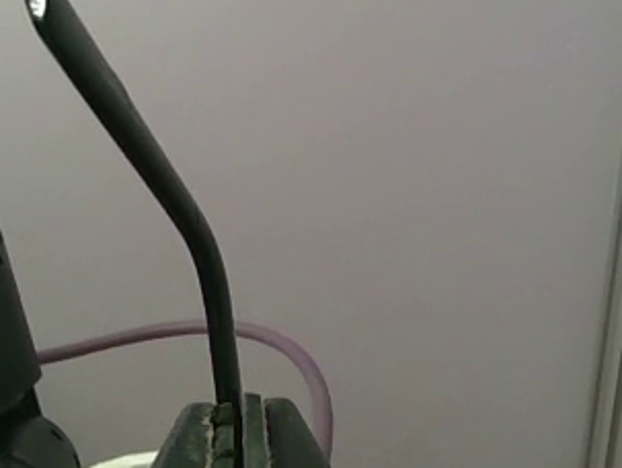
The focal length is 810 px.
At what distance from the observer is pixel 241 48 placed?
689 mm

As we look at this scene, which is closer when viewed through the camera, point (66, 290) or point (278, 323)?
point (66, 290)

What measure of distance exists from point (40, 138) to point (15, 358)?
0.447 meters

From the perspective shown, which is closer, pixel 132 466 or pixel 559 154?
pixel 132 466

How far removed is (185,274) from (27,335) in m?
0.454

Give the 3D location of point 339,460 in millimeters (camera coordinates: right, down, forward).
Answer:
(26, 221, 811)

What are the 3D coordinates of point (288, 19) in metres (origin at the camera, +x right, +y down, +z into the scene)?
(-0.020, -0.187, 0.690)

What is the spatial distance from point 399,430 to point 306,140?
30.4cm

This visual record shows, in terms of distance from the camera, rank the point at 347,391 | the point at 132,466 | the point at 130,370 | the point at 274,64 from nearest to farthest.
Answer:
the point at 132,466 < the point at 274,64 < the point at 130,370 < the point at 347,391

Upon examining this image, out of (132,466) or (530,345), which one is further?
(530,345)

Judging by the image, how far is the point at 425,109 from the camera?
0.736 metres

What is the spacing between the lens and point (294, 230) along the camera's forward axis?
29.23 inches

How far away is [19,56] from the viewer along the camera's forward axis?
65.5cm

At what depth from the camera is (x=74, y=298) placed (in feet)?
2.362

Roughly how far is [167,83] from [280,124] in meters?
0.106

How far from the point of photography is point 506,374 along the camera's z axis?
82.4 centimetres

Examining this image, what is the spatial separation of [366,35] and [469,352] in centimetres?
32.3

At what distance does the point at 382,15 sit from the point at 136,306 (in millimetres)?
343

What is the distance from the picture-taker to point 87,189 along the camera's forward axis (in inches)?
27.42

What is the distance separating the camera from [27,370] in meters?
0.273

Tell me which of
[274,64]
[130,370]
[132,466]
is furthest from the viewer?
[130,370]

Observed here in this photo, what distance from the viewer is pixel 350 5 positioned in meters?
0.697

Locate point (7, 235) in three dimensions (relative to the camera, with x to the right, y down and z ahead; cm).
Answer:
(-27.0, 0.1, 69.3)
